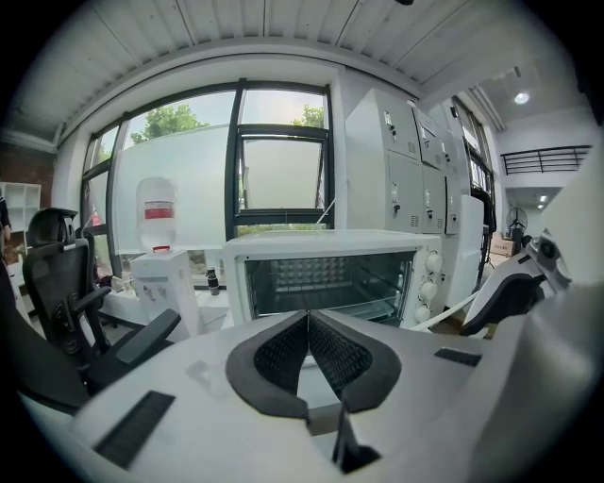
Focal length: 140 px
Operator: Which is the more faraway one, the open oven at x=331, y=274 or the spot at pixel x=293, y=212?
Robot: The spot at pixel x=293, y=212
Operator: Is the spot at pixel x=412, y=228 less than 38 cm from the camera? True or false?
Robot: False
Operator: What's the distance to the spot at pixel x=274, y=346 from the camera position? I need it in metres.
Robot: Approximately 0.062 m
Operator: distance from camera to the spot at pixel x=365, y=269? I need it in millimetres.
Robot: Approximately 431 mm
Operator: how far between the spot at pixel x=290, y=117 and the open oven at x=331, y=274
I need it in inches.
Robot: Approximately 61.4 in
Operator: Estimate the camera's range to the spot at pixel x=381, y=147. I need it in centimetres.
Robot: Approximately 61.9 cm
